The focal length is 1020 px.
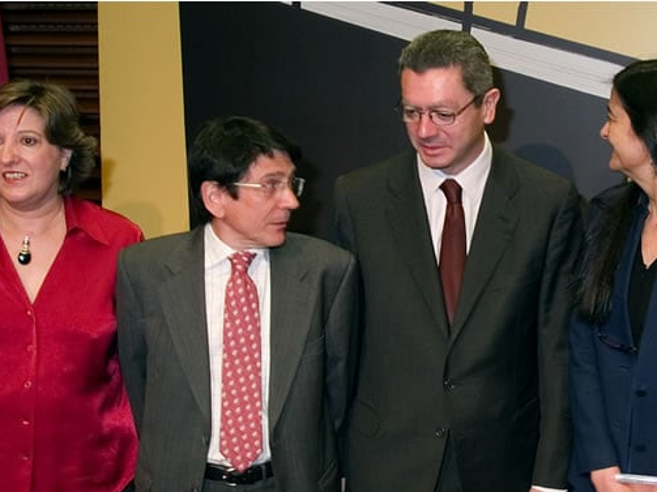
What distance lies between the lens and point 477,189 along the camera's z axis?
107 inches

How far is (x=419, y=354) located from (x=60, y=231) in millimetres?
1068

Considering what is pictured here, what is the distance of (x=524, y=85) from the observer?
11.5 feet

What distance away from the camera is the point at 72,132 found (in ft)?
9.44

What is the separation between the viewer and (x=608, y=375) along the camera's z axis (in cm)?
254

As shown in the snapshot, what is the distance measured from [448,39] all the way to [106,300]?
1.16m

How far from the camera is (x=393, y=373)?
8.79 ft

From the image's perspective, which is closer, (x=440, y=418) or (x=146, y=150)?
(x=440, y=418)

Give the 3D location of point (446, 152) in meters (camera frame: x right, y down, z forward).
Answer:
(0.30, -0.24, 2.63)

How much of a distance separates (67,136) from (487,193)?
1173mm

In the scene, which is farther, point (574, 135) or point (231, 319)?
point (574, 135)

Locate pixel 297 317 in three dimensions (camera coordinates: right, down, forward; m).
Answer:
(-0.08, 0.18, 2.59)

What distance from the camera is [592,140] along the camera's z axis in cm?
347

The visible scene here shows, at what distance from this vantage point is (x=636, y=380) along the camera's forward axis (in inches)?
96.9

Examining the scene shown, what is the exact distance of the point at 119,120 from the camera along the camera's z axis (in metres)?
3.92

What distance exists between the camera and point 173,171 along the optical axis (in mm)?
3897

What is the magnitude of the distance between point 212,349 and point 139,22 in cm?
177

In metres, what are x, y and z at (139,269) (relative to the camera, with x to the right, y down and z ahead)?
(-0.49, 0.06, 2.67)

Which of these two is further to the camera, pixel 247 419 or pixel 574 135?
pixel 574 135

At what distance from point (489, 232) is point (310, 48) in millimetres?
1383

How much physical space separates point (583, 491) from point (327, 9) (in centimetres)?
196
